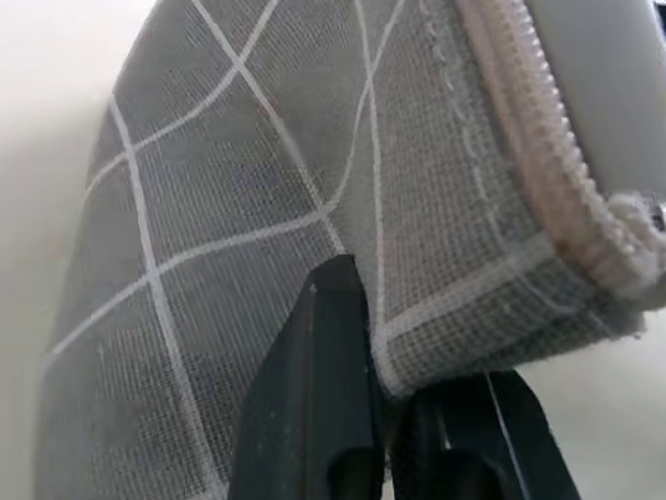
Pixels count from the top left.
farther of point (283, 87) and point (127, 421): Point (283, 87).
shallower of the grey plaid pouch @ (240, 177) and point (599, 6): Point (599, 6).
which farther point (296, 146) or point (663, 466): Point (663, 466).
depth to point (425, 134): 6.4 cm.
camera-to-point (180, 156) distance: 12.8 cm.
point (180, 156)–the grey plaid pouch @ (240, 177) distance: 1.9 cm.
